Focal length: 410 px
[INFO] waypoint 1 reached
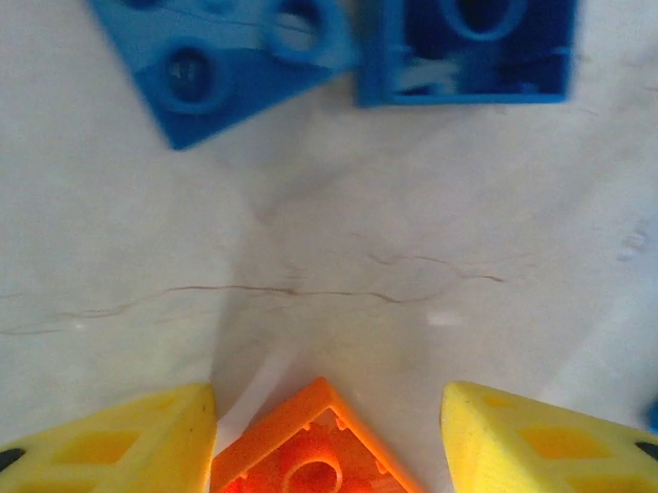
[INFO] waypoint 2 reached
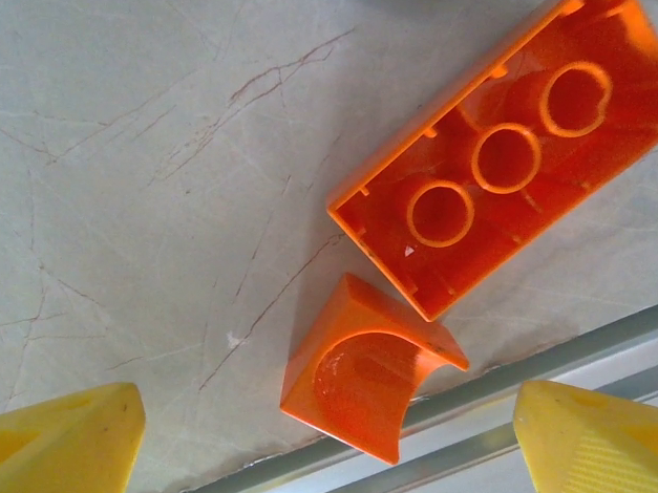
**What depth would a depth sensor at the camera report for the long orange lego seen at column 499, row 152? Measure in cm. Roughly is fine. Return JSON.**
{"estimate_cm": 9}

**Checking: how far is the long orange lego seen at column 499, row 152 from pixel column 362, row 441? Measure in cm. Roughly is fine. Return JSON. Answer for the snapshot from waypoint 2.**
{"estimate_cm": 7}

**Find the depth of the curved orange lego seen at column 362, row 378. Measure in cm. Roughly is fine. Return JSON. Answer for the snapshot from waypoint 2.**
{"estimate_cm": 10}

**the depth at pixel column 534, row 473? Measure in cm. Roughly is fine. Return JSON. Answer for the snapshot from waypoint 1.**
{"estimate_cm": 6}

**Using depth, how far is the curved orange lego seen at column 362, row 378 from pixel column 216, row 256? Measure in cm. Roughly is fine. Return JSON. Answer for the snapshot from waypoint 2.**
{"estimate_cm": 5}

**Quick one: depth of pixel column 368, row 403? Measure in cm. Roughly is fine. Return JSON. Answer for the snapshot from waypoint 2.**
{"estimate_cm": 10}

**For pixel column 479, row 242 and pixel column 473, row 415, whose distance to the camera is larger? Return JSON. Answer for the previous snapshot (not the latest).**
{"estimate": "pixel column 479, row 242"}

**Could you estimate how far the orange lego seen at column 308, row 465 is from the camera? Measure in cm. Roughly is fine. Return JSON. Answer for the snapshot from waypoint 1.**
{"estimate_cm": 9}

